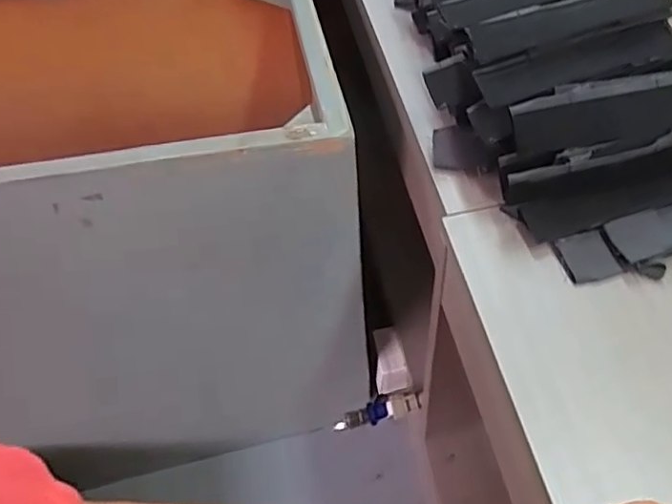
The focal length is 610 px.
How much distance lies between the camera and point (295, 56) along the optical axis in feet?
3.046

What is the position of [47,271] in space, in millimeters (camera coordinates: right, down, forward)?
(-290, 17, 699)

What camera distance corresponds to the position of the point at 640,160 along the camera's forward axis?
48.4 cm

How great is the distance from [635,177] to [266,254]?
1.387 ft

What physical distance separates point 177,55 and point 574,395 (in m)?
0.745

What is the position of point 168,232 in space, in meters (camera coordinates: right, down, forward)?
(-0.172, -0.024, 0.696)

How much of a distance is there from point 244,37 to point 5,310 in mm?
482

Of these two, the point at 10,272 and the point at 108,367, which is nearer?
the point at 10,272

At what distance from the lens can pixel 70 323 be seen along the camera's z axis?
2.467 feet

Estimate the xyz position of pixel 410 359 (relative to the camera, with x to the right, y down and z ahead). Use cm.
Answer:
(13.4, 18.1, 105.1)

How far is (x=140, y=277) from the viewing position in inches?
29.01

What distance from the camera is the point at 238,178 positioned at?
2.129 feet

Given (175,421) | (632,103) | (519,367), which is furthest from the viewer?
(175,421)

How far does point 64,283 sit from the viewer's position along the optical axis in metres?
0.715

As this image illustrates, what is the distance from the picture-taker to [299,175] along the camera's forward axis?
0.651 meters

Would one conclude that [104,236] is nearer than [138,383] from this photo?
Yes

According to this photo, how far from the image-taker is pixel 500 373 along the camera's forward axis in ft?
1.885

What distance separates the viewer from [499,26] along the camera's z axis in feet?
1.687

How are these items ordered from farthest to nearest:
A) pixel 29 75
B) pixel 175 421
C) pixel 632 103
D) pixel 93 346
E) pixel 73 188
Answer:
pixel 29 75
pixel 175 421
pixel 93 346
pixel 73 188
pixel 632 103

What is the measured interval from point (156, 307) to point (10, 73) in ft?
1.465

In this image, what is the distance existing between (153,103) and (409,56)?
46.4 centimetres

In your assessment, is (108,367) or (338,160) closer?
(338,160)

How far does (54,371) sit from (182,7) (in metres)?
0.510
